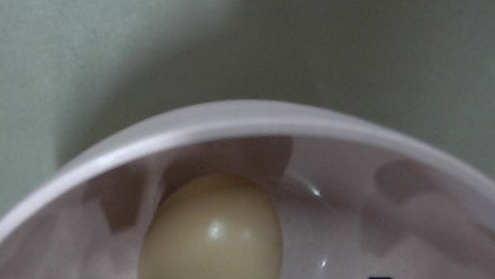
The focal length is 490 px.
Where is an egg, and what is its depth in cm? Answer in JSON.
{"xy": [209, 263], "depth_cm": 14.2}
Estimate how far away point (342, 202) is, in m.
0.16
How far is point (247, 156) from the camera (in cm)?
15.9
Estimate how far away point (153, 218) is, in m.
0.16
